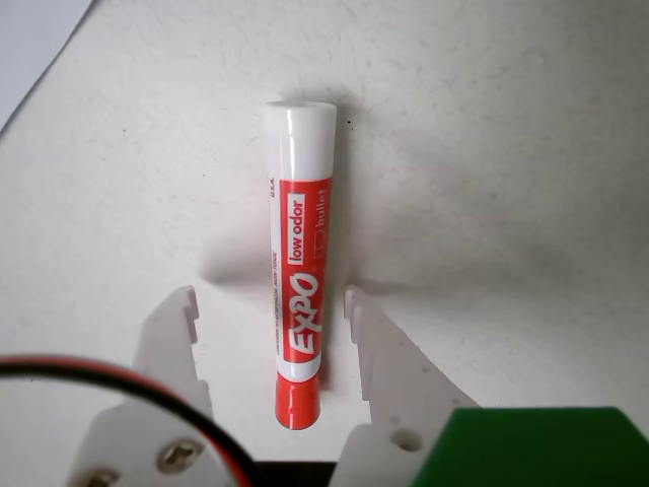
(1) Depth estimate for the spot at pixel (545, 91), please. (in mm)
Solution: Roughly 104 millimetres
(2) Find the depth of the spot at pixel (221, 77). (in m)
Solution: Roughly 0.110 metres
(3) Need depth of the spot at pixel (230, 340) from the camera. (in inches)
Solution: Roughly 6.3 inches
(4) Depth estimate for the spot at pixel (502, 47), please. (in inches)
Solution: Roughly 3.9 inches
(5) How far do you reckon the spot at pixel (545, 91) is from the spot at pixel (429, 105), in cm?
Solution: Roughly 3.3 centimetres
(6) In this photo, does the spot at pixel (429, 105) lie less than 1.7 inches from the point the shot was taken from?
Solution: No
